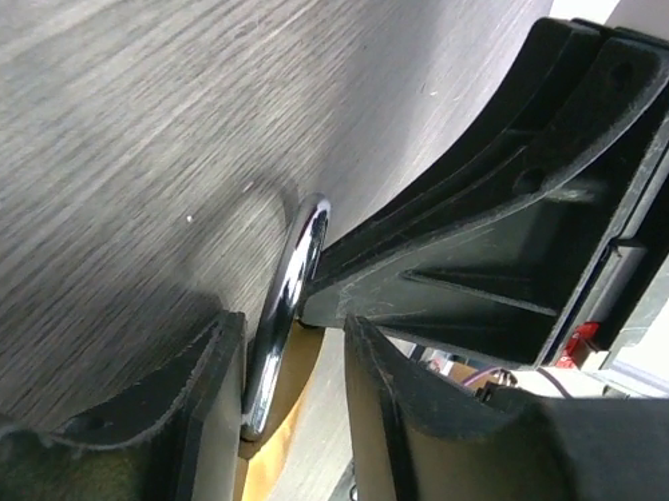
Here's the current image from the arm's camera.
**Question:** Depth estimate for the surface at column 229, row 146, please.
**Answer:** Roughly 11.9 cm.

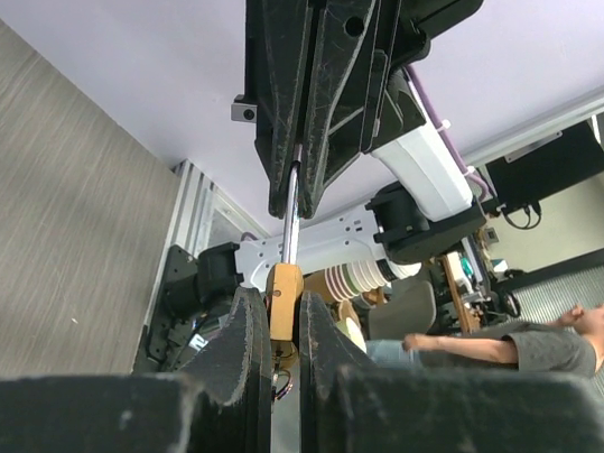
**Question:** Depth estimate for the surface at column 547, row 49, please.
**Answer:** Roughly 71.5 cm.

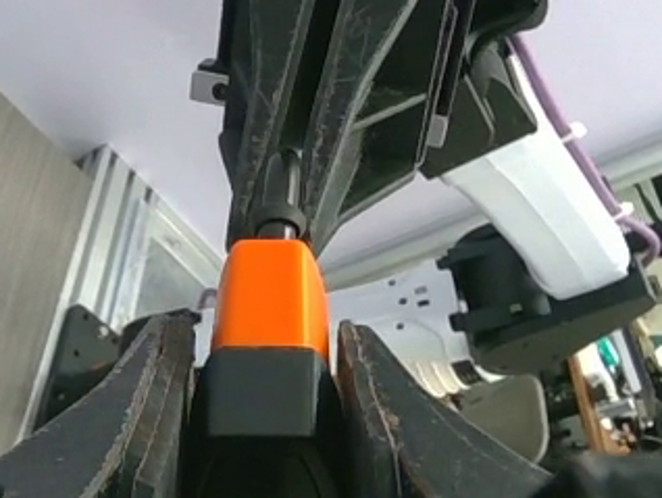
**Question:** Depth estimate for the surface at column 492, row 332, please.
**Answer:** Roughly 52.5 cm.

